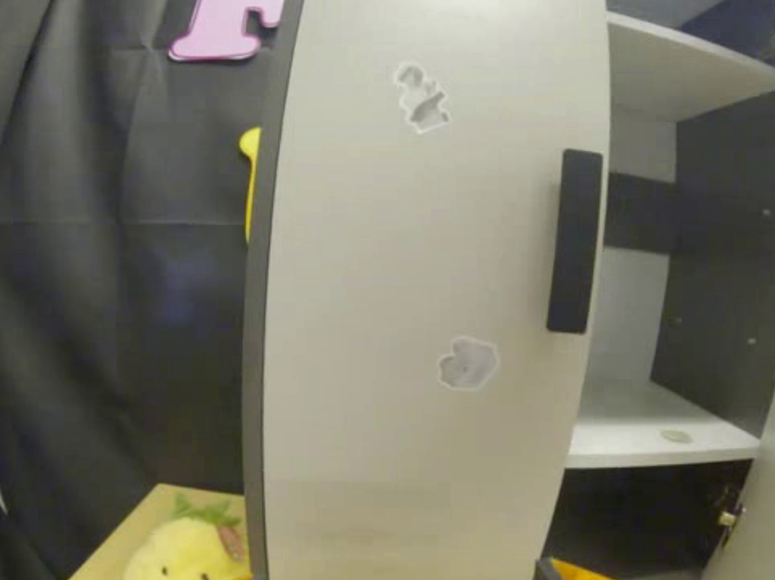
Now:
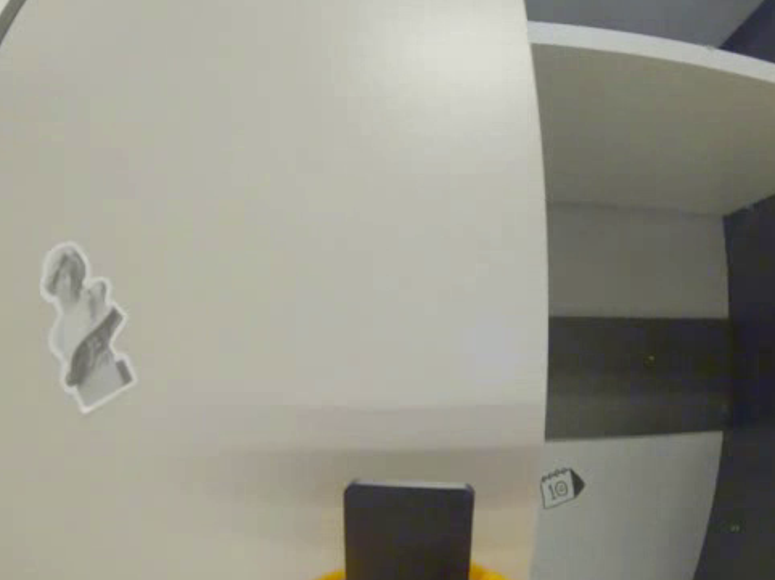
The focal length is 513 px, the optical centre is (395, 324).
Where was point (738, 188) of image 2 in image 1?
[688, 107]
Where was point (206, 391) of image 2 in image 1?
[488, 133]
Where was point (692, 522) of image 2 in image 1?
[648, 319]
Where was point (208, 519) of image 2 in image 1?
[482, 186]
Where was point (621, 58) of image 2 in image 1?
[637, 33]
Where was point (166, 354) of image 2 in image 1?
[471, 118]
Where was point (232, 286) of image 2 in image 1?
[500, 97]
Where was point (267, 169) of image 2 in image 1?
[512, 57]
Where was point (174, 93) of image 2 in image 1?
[465, 16]
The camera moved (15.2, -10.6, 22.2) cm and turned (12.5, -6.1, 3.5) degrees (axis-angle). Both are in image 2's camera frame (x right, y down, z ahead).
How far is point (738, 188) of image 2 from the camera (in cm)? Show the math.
Match in image 1: (688, 107)
Lens distortion: too large to triangulate
Depth by eye ~ 32.2 cm
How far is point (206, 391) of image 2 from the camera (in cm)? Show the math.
Match in image 1: (488, 133)
Lens distortion: too large to triangulate
Depth by eye ~ 14.0 cm
